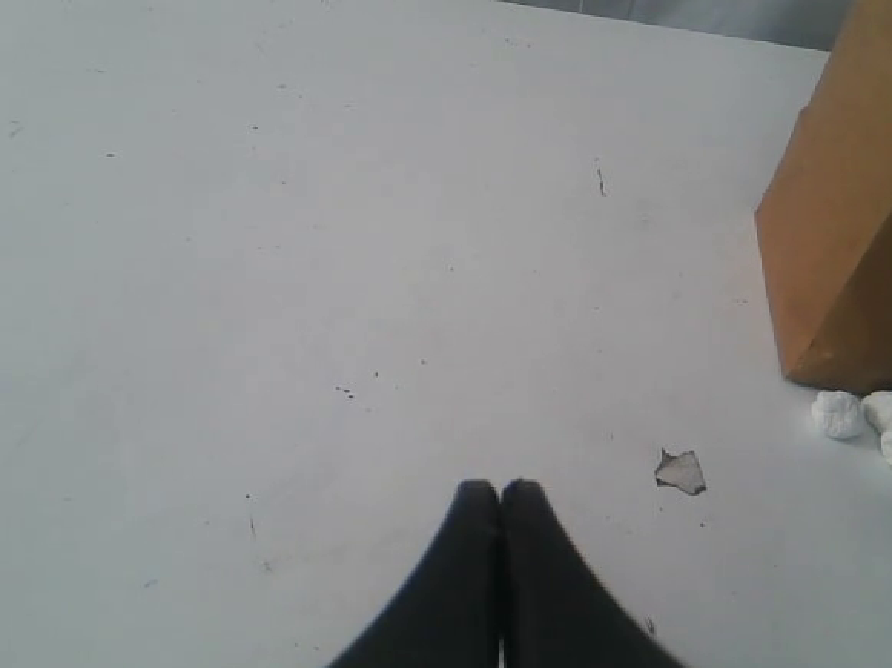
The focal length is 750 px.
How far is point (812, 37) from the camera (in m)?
0.74
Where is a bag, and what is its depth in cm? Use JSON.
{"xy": [871, 206], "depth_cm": 30.4}
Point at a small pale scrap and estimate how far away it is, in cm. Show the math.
Position in the image: (680, 472)
Opposite edges: (659, 464), (701, 476)
Size in the image = √((701 − 659)² + (476 − 464)²) = 44 px
Actual size ≈ 1.8 cm
Depth = focal length × actual size ÷ size in the image = 750 × 1.8 ÷ 44 = 30.7 cm
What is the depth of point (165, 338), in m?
0.32
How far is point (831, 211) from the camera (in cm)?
34.1
